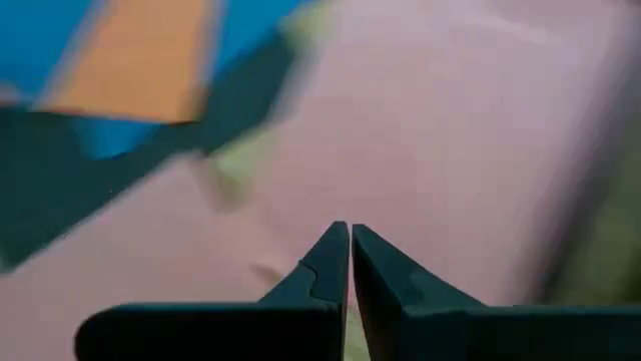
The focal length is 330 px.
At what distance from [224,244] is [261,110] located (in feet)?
0.391

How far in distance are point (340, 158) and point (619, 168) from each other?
20.4 centimetres

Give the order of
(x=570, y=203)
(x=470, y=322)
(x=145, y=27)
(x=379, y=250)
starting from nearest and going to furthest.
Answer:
(x=470, y=322) → (x=379, y=250) → (x=570, y=203) → (x=145, y=27)

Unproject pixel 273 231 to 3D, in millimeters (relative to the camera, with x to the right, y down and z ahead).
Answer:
(-39, 41, 269)

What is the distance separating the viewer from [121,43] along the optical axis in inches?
12.64

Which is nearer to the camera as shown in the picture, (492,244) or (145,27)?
(492,244)

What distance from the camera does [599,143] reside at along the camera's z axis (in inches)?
9.35

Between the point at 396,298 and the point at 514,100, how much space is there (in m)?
0.250

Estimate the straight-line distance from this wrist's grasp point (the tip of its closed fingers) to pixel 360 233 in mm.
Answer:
14

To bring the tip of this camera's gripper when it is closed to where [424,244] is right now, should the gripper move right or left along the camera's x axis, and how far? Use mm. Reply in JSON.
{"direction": "right", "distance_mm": 68}

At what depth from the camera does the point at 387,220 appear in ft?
0.838

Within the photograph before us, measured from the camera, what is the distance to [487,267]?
9.40 inches

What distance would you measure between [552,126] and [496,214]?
7.9cm

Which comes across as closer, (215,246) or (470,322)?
(470,322)

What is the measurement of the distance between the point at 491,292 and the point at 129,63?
377 millimetres

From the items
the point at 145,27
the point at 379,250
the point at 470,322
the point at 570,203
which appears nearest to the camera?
the point at 470,322

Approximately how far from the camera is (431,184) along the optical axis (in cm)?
25.4

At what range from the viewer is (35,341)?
293 millimetres

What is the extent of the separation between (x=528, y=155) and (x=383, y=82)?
126 mm

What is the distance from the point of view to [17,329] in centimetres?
29.8

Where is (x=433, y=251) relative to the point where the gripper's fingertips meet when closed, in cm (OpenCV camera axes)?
(7.5, 3.4, 13.7)

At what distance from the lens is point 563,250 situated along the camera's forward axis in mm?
232

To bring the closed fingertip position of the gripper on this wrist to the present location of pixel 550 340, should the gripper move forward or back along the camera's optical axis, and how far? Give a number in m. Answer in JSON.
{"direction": "back", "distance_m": 0.075}

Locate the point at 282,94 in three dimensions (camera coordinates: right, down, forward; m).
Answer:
(-0.033, -0.076, 0.284)

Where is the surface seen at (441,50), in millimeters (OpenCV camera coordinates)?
(99, -108, 267)

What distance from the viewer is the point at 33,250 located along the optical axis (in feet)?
1.005

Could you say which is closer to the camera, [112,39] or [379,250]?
[379,250]
